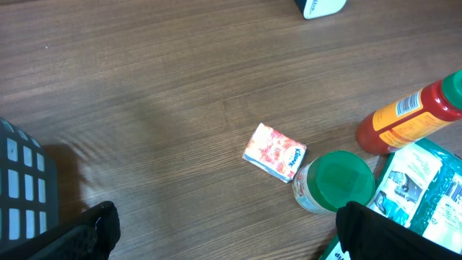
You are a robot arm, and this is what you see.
| the small red-and-white tissue packet depth along approach from the fingertips | 20.0 centimeters |
| the small red-and-white tissue packet left-right offset from the jaws | right: 5.6 centimeters |
